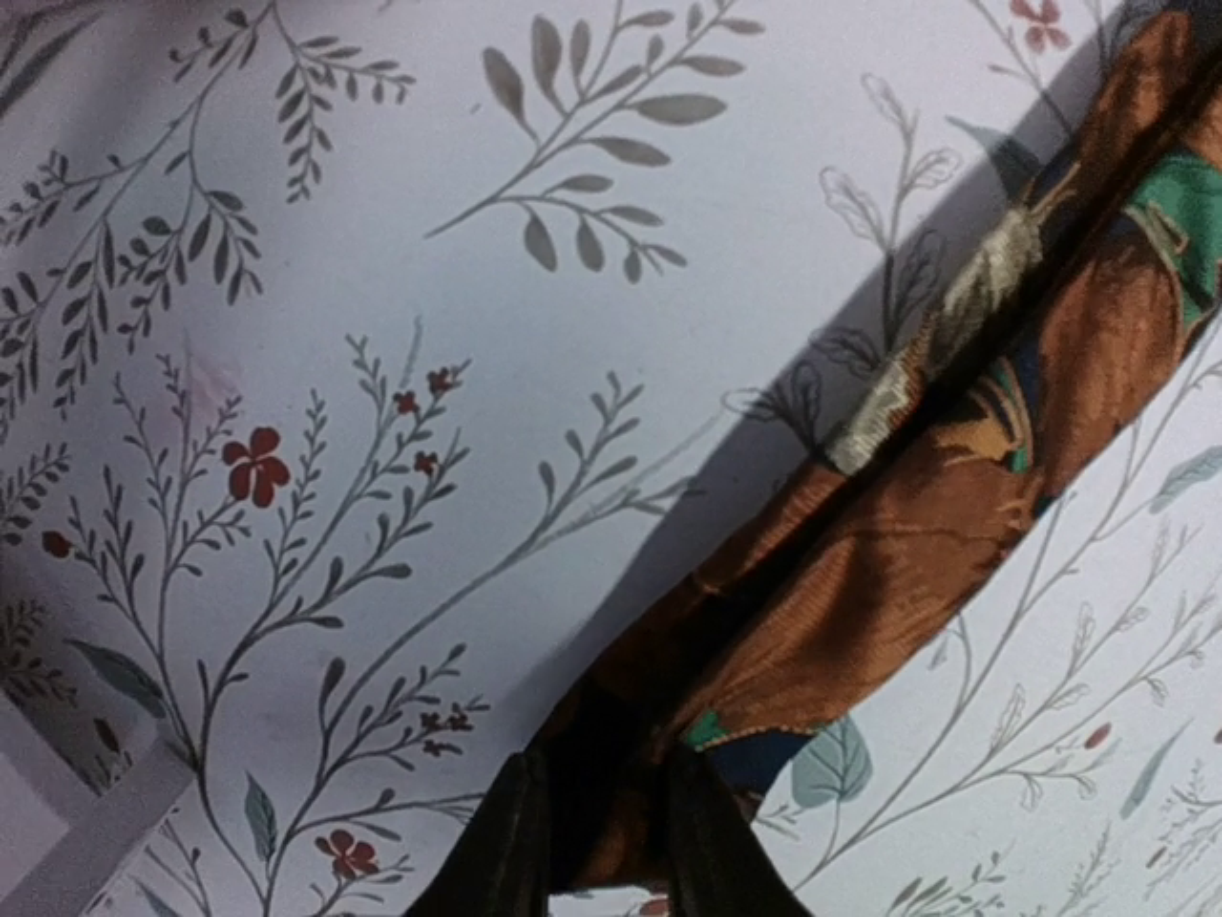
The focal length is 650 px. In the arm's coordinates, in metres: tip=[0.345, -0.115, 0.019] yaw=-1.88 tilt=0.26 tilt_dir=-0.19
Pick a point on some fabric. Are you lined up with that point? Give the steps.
Fabric: at (770, 640)
Where the gripper would land: (607, 768)
Gap right in the picture ~ 0.024 m
Gap up in the picture ~ 0.022 m
Picture right, in the arm's axes = (cos(yaw), sin(yaw)) = (cos(-1.88), sin(-1.88)) = (-0.304, -0.953)
Picture up, in the arm's axes = (-sin(yaw), cos(yaw)) = (0.953, -0.304)
Move = gap right * picture right + gap up * picture up = 0.024 * (-0.304, -0.953) + 0.022 * (0.953, -0.304) = (0.014, -0.030) m
New position = tip + move = (0.345, -0.115) + (0.014, -0.030) = (0.359, -0.145) m
Distance to move = sqrt(0.014**2 + (-0.030)**2) = 0.033 m
Lined up (within 0.02 m)? 0.033 >= 0.02, so no
